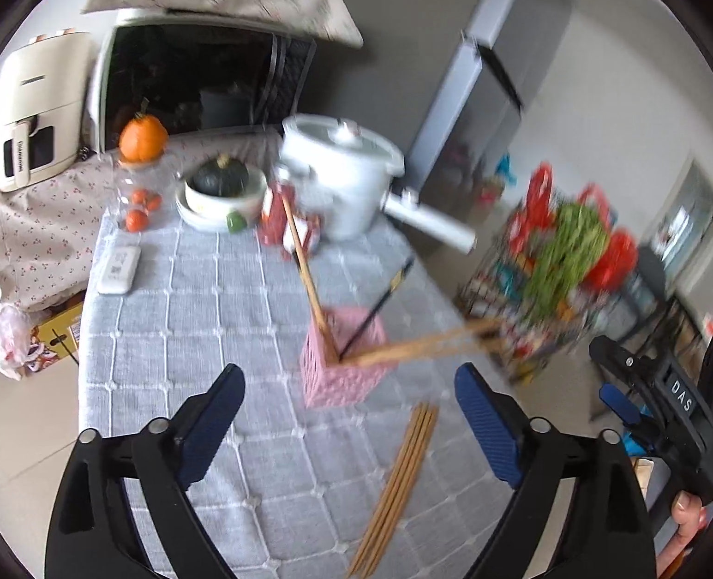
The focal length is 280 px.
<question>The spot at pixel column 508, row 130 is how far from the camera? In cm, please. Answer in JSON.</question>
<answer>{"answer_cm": 93.8}</answer>
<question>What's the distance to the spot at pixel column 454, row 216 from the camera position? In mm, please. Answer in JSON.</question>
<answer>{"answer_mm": 1137}</answer>
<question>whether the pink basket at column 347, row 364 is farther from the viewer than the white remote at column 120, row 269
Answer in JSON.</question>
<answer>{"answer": false}</answer>
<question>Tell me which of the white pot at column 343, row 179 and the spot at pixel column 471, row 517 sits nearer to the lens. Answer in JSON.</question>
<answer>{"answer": "spot at pixel column 471, row 517"}</answer>
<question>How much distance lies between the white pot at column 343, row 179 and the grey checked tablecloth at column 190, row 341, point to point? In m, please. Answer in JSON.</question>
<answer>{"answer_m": 0.328}</answer>
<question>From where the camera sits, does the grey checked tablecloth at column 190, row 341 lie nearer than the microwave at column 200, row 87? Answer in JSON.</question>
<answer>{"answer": true}</answer>
